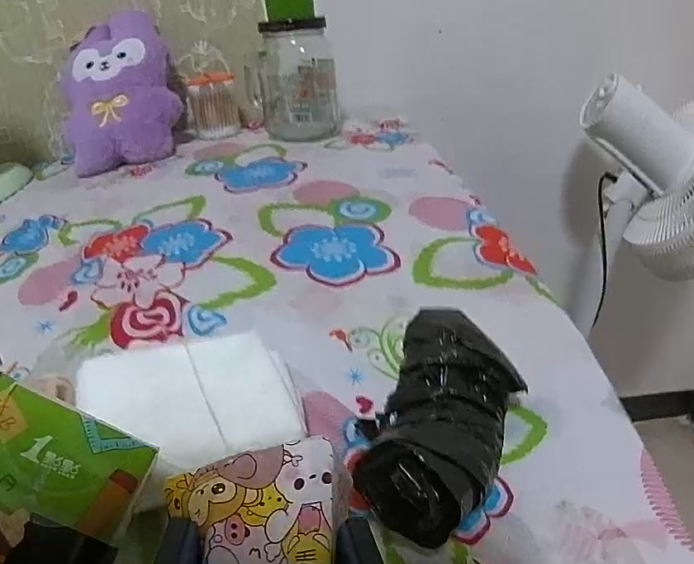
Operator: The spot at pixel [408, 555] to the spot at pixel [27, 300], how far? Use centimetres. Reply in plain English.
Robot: distance from the spot at pixel [408, 555] to the spot at pixel [27, 300] is roughly 29.6 centimetres
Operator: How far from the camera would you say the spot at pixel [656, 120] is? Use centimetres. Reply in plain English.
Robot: The spot at pixel [656, 120] sits 54.0 centimetres from the camera.
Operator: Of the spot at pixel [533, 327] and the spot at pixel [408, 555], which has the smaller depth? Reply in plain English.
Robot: Depth-wise, of the spot at pixel [533, 327] and the spot at pixel [408, 555], the nearer is the spot at pixel [408, 555].
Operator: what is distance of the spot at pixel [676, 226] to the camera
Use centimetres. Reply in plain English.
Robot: Seen from the camera, the spot at pixel [676, 226] lies at a depth of 54.3 centimetres.
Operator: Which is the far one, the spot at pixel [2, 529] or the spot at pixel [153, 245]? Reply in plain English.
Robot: Seen from the camera, of the spot at pixel [2, 529] and the spot at pixel [153, 245] the further one is the spot at pixel [153, 245].
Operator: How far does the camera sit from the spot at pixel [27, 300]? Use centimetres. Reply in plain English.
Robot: The depth at the spot at pixel [27, 300] is 30.2 centimetres.
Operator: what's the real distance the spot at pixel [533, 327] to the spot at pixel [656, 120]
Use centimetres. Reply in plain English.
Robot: Taking depth into account, the spot at pixel [533, 327] and the spot at pixel [656, 120] are 47.4 centimetres apart.
